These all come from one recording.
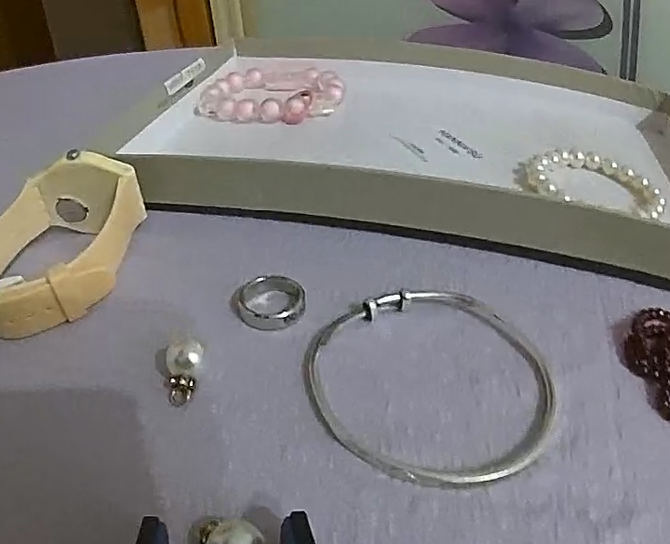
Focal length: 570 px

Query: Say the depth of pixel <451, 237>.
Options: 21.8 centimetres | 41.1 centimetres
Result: 21.8 centimetres
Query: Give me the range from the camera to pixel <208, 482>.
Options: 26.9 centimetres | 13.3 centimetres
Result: 13.3 centimetres
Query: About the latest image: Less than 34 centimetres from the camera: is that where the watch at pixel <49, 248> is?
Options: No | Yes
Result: Yes
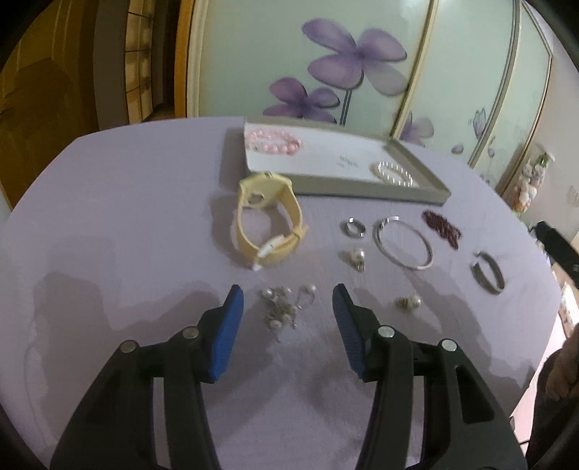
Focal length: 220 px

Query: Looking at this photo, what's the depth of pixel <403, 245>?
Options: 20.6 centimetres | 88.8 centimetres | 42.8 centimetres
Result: 20.6 centimetres
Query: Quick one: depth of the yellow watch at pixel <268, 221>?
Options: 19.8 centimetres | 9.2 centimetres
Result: 19.8 centimetres
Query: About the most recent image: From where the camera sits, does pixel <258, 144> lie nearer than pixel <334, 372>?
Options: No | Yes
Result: No
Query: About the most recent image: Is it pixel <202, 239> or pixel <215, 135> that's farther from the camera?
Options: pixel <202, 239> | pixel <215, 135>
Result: pixel <215, 135>
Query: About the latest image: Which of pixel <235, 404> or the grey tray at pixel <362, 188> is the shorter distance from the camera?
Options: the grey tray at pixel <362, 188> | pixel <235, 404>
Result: pixel <235, 404>
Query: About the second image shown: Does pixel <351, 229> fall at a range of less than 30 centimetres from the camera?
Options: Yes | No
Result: Yes
